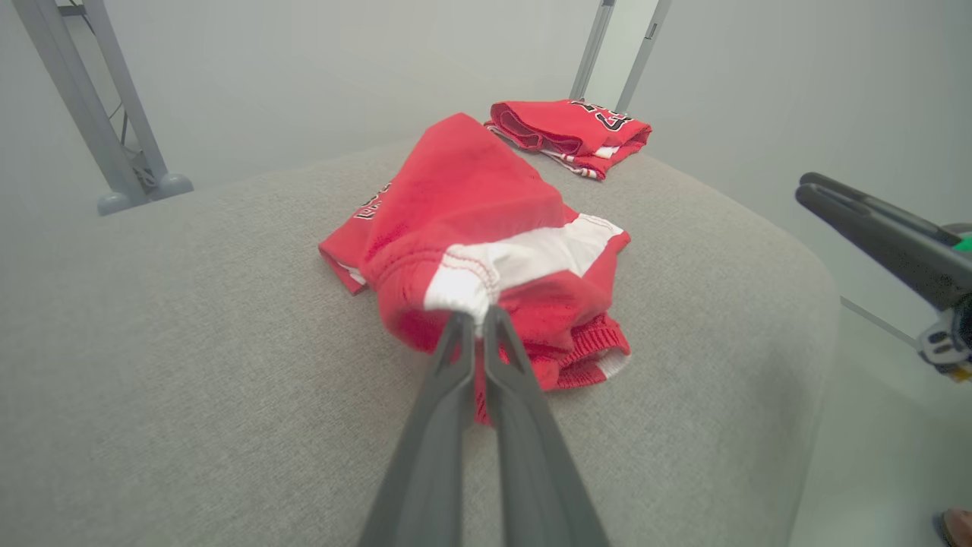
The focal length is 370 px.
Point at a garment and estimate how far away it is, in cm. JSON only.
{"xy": [572, 130], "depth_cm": 46.6}
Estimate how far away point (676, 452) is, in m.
0.222
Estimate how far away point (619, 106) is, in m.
1.040
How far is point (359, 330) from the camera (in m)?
0.227
